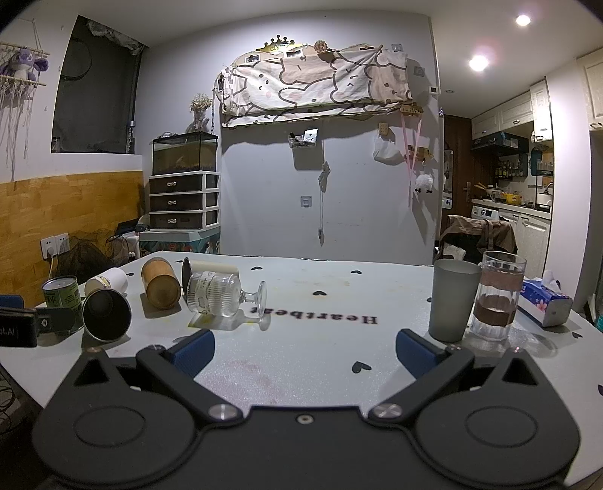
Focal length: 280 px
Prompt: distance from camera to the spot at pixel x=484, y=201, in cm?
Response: 259.8

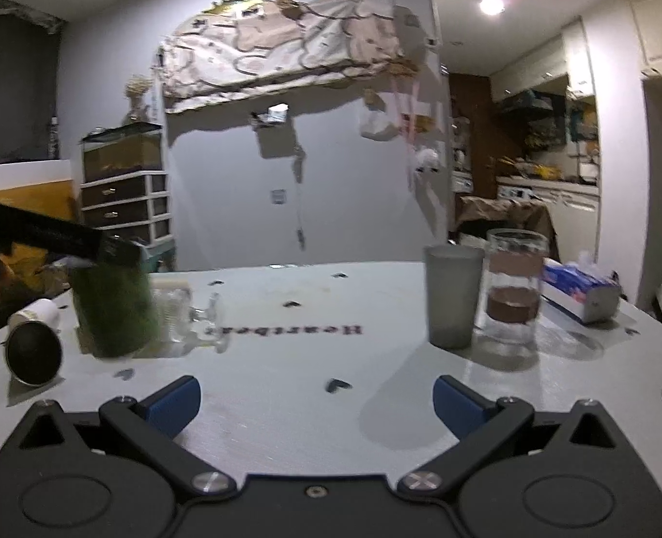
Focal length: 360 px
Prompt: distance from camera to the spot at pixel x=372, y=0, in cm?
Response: 111.3

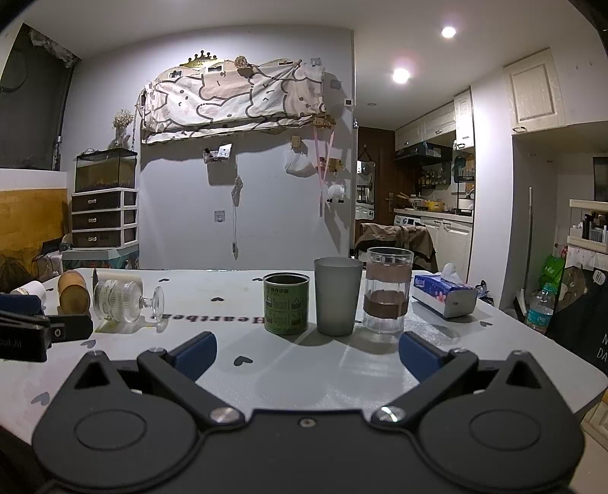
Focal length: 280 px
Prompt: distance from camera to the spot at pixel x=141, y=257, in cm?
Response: 133.2

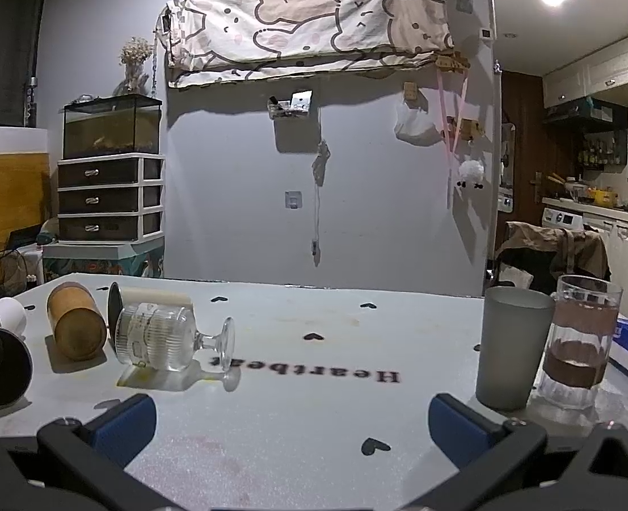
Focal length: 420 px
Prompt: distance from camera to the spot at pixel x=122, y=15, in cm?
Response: 131.6

